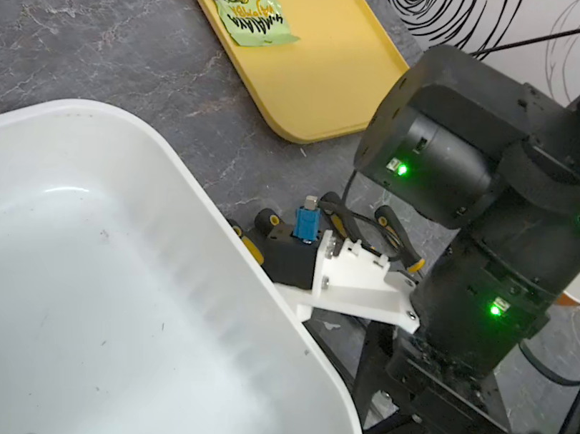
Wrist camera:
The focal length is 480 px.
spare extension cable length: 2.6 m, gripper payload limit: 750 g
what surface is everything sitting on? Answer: A dark grey, marble-look surface
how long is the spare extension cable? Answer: The spare extension cable is 2.6 m long.
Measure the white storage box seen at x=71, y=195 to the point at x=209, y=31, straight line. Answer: about 22.4 centimetres
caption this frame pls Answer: A black robot arm with green indicator lights sits beside a white bin, with a yellow tray and a green packet behind them.
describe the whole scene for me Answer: A large white bin fills the left side of the view, and a black robot arm with a white bracket and two green lights is on the right. A yellow tray with a green packet on it is at the top, on a grey marbled surface. Some black-and-yellow handles and a blue connector can be seen between the bin and the arm.
